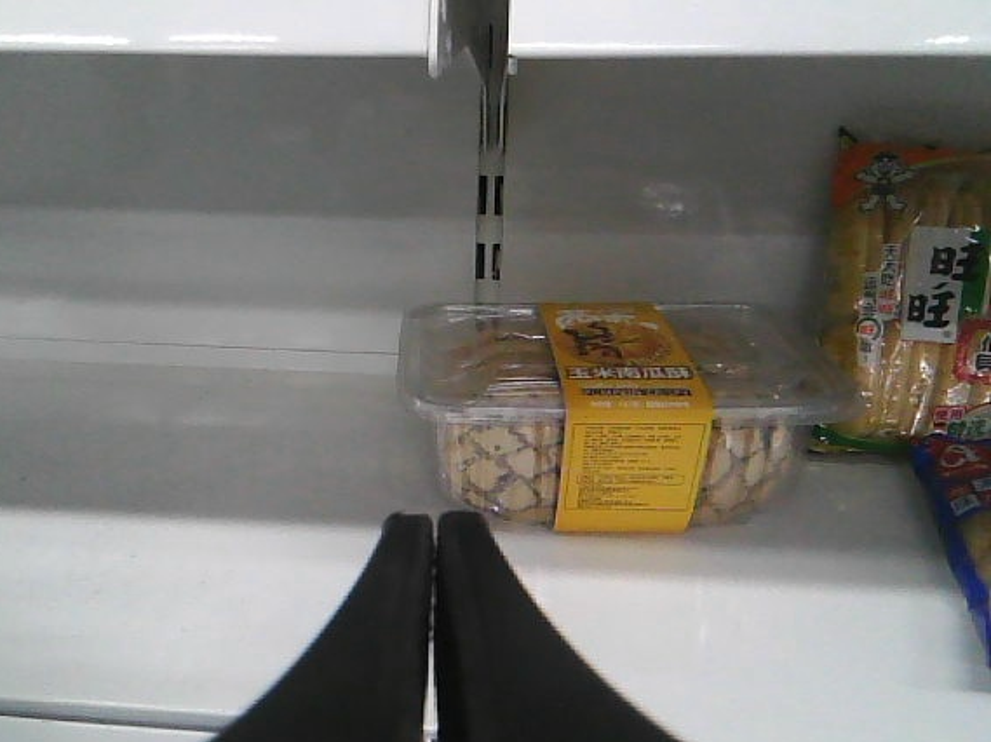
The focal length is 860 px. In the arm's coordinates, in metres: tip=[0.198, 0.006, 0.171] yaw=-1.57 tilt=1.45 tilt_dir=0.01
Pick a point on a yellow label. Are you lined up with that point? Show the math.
Yellow label: pixel (615, 413)
Where the gripper would land, going straight down: below the picture
Gap right in the picture ≈ 0.092 m
Gap up in the picture ≈ 0.272 m
Picture right, in the arm's axes = (cos(yaw), sin(yaw)) = (cos(-1.57), sin(-1.57)) = (0.001, -1.000)
Picture up, in the arm's axes = (-sin(yaw), cos(yaw)) = (1.000, 0.001)
Move = gap right · picture right + gap up · picture up = 0.092 · (0.001, -1.000) + 0.272 · (1.000, 0.001) = (0.272, -0.092) m
New position = tip + move = (0.198, 0.006) + (0.272, -0.092) = (0.470, -0.086) m
Distance to move = √(0.272² + (-0.092)²) = 0.287 m
Lined up (within 0.02 m)? 0.287 ≥ 0.02, so no
